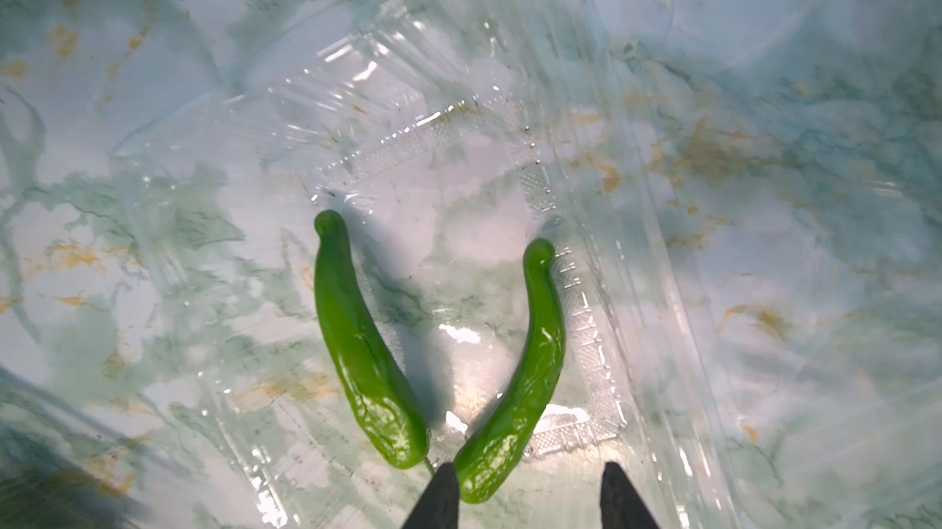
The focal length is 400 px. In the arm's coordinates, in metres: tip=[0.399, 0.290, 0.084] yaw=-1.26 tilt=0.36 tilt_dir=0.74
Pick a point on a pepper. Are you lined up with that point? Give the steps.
Pepper: at (526, 367)
Where the gripper would land: (540, 378)
Offset right in the image ≈ -0.006 m
Offset up in the image ≈ 0.003 m
Image right, in the arm's axes = (cos(yaw), sin(yaw)) = (cos(-1.26), sin(-1.26)) = (0.306, -0.952)
Image up, in the arm's axes = (-sin(yaw), cos(yaw)) = (0.952, 0.306)
Move = offset right × image right + offset up × image up = -0.006 × (0.306, -0.952) + 0.003 × (0.952, 0.306) = (0.001, 0.007) m
Target = tip + move = (0.399, 0.290) + (0.001, 0.007) = (0.400, 0.297) m
Distance to move = √(0.001² + 0.007²) = 0.007 m
Lined up (within 0.02 m)? 0.007 < 0.02, so yes
